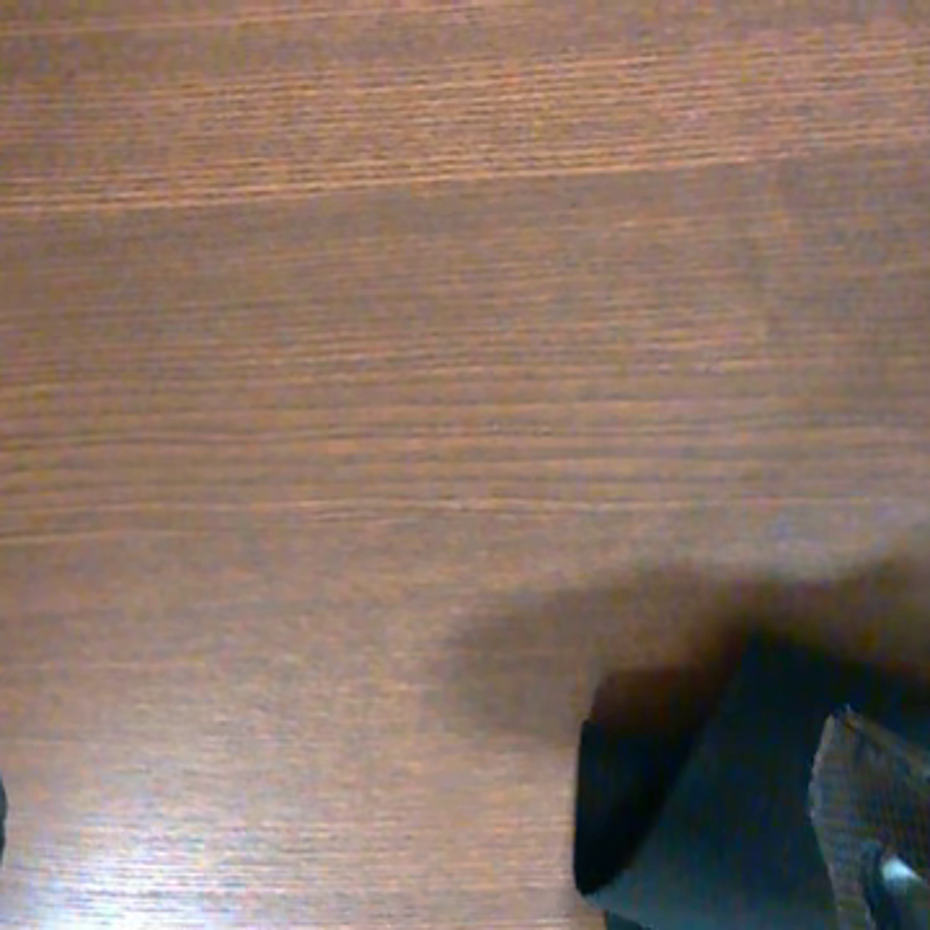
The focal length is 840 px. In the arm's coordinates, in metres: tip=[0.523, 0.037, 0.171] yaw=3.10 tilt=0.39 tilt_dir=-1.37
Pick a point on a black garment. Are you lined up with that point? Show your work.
Black garment: at (719, 802)
Where the gripper would land: (465, 530)
Error right in the picture ≈ 0.071 m
Error up in the picture ≈ -0.066 m
Picture right, in the arm's axes = (cos(yaw), sin(yaw)) = (cos(3.10), sin(3.10)) = (-0.999, 0.042)
Picture up, in the arm's axes = (-sin(yaw), cos(yaw)) = (-0.042, -0.999)
Move = error right × picture right + error up × picture up = 0.071 × (-0.999, 0.042) + (-0.066) × (-0.042, -0.999) = (-0.068, 0.069) m
Target = tip + move = (0.523, 0.037) + (-0.068, 0.069) = (0.455, 0.106) m
Distance to move = √((-0.068)² + 0.069²) = 0.097 m
Lined up (within 0.02 m)? 0.097 ≥ 0.02, so no
